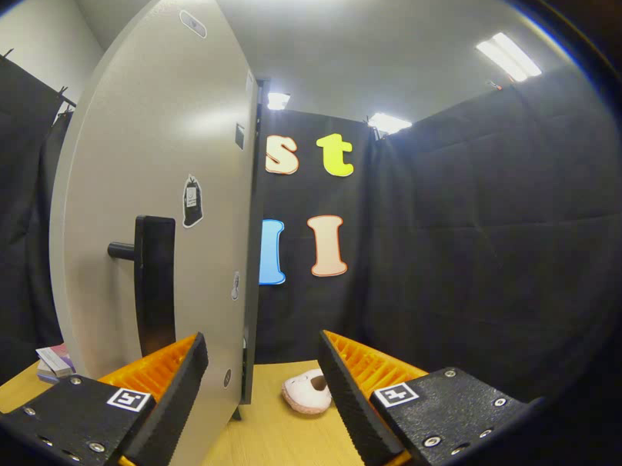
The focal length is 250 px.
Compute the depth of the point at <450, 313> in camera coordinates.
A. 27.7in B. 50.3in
A
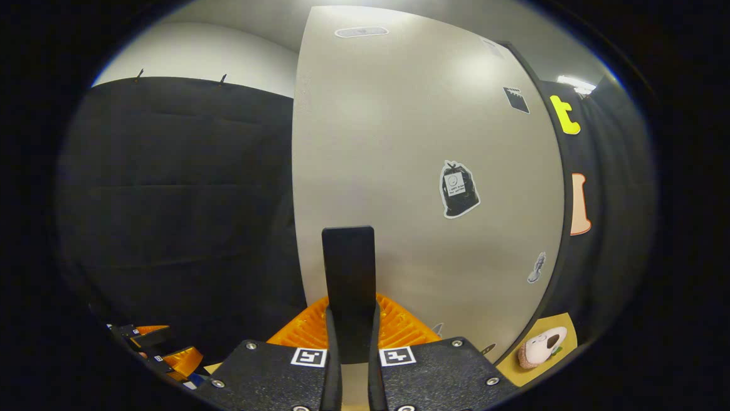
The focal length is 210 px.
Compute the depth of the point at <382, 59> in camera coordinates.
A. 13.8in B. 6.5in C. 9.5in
B
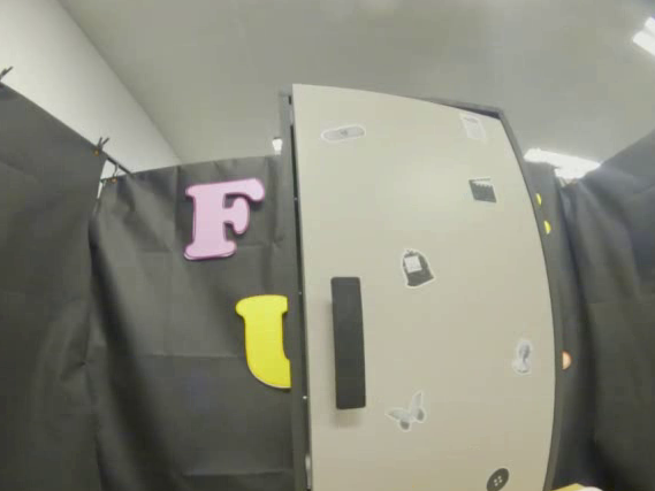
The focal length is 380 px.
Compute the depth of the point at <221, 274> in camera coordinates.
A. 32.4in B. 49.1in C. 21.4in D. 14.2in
B
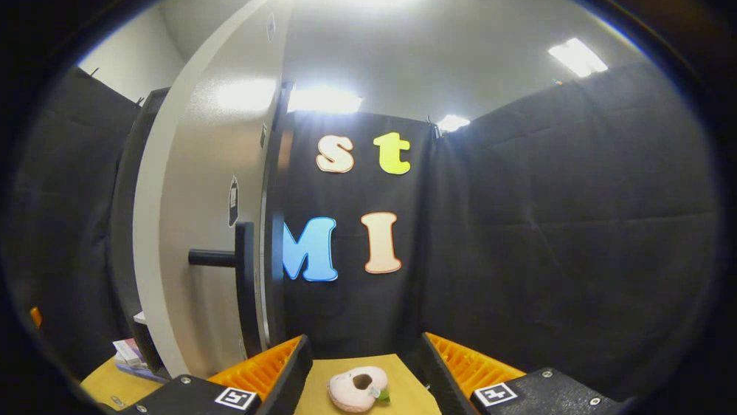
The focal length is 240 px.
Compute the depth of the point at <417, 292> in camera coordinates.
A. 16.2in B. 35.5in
B
